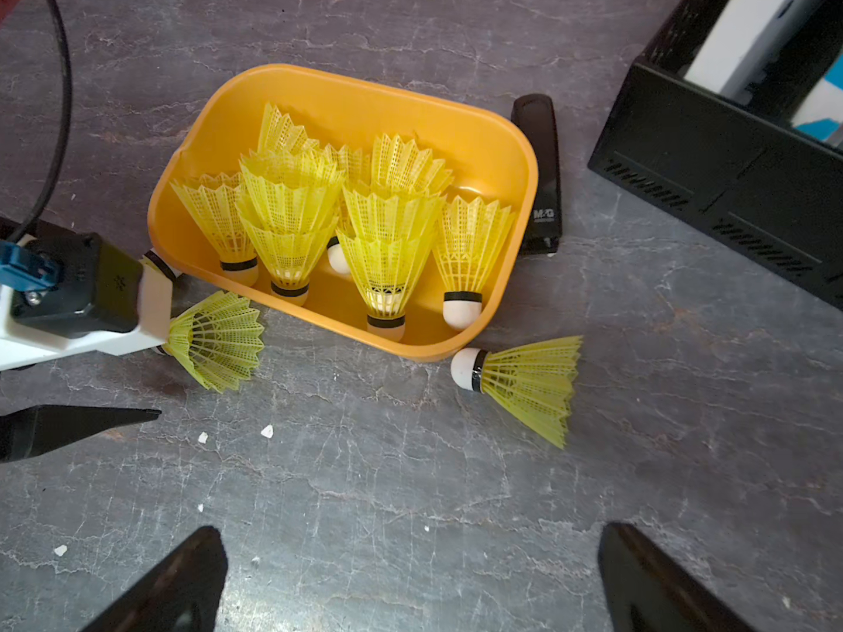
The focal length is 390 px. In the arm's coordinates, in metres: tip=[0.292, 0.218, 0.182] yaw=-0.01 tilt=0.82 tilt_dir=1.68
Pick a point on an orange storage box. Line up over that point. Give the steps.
Orange storage box: pixel (345, 110)
Going straight down, the gripper lands at: (445, 507)
Offset right in the image ≈ -0.067 m
Offset up in the image ≈ 0.261 m
Image right, in the arm's axes = (cos(yaw), sin(yaw)) = (cos(-0.01), sin(-0.01)) = (1.000, -0.010)
Image up, in the arm's axes = (-sin(yaw), cos(yaw)) = (0.010, 1.000)
Move = offset right × image right + offset up × image up = -0.067 × (1.000, -0.010) + 0.261 × (0.010, 1.000) = (-0.064, 0.262) m
Target = tip + move = (0.292, 0.218) + (-0.064, 0.262) = (0.228, 0.480) m
Length of the move = √((-0.064)² + 0.262²) = 0.270 m
Lined up before moving (within 0.02 m)? 0.270 ≥ 0.02, so no
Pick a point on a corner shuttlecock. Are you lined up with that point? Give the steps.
Corner shuttlecock: pixel (478, 222)
Going straight down, the gripper lands at: (445, 507)
Offset right in the image ≈ 0.027 m
Offset up in the image ≈ 0.158 m
Image right, in the arm's axes = (cos(yaw), sin(yaw)) = (cos(-0.01), sin(-0.01)) = (1.000, -0.010)
Image up, in the arm's axes = (-sin(yaw), cos(yaw)) = (0.010, 1.000)
Move = offset right × image right + offset up × image up = 0.027 × (1.000, -0.010) + 0.158 × (0.010, 1.000) = (0.029, 0.158) m
Target = tip + move = (0.292, 0.218) + (0.029, 0.158) = (0.321, 0.376) m
Length of the move = √(0.029² + 0.158²) = 0.161 m
Lined up (within 0.02 m)? 0.161 ≥ 0.02, so no
